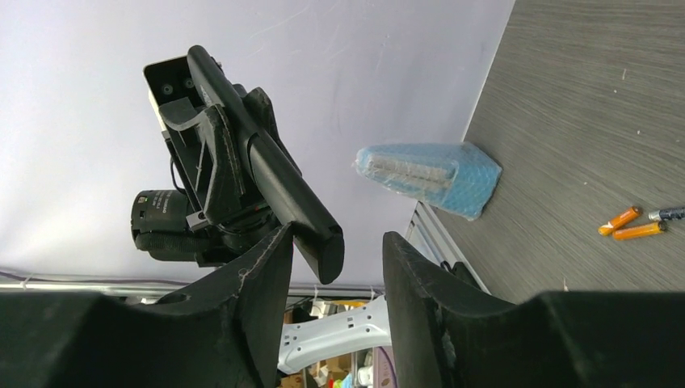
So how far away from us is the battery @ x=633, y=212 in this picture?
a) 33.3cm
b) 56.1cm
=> a
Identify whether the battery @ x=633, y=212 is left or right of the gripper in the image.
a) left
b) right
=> b
